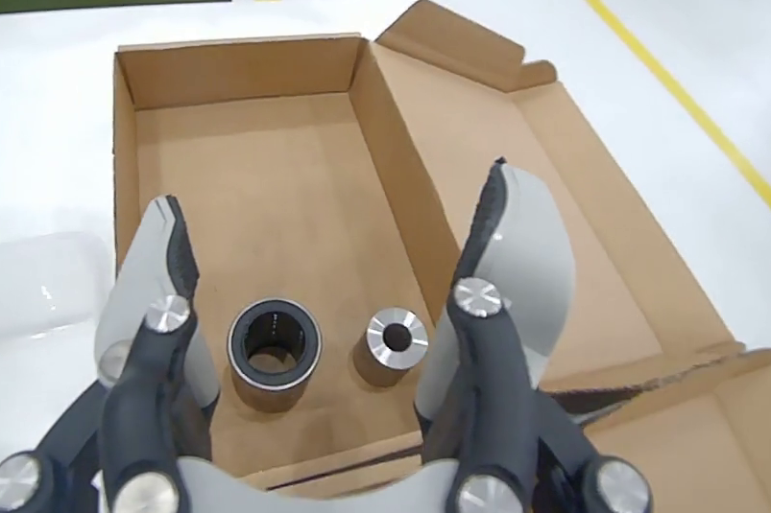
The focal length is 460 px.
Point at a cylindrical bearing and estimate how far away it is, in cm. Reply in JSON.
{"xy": [275, 338], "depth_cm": 28.8}
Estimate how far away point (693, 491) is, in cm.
27.2
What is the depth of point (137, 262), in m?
0.10
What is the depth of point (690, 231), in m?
1.23
